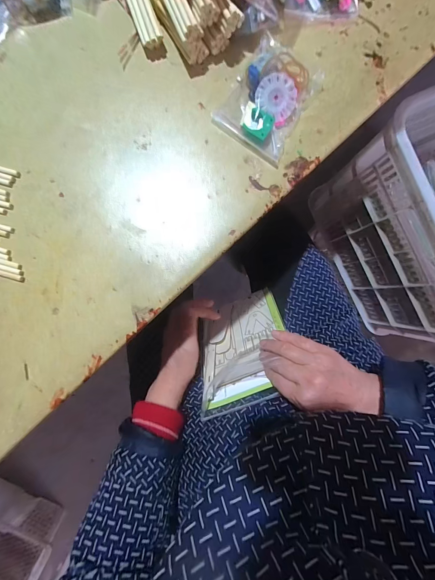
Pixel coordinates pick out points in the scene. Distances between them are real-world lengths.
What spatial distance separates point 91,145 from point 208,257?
0.164m

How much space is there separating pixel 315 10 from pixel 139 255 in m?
0.318

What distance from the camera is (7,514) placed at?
79.6cm

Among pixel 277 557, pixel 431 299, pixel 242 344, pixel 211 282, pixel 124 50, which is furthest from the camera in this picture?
pixel 211 282

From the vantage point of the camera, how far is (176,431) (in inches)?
14.28

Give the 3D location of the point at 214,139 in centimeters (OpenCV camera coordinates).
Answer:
(-0.3, -15.5, 27.9)

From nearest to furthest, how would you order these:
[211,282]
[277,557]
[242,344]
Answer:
[277,557] → [242,344] → [211,282]

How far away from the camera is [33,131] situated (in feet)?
0.889

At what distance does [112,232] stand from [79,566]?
0.331m

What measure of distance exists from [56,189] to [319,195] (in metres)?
0.582

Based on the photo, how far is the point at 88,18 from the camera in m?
0.279

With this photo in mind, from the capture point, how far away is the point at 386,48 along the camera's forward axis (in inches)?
11.46

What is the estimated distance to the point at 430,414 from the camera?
26.7 centimetres

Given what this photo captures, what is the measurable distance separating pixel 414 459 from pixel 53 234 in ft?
1.139

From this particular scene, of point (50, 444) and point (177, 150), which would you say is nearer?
point (177, 150)

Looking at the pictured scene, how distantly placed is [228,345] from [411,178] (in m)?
0.371

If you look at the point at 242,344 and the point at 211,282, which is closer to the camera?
the point at 242,344

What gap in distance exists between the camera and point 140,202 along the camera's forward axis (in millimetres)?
274

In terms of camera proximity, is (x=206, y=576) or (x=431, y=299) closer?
(x=206, y=576)

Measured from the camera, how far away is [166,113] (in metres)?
0.277

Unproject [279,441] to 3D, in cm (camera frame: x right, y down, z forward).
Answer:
(4.7, 11.4, 20.8)

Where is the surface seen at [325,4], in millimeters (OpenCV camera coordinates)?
(114, -301, 287)

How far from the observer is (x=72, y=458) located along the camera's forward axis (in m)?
1.004
